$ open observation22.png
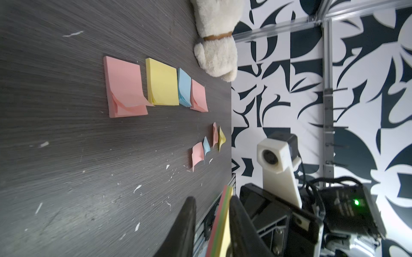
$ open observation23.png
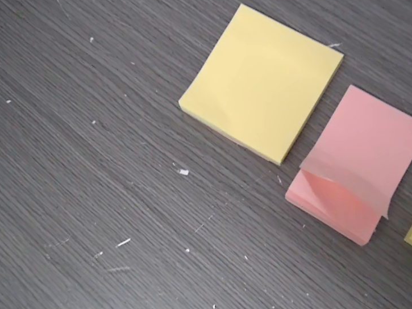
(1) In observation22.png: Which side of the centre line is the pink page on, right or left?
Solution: Left
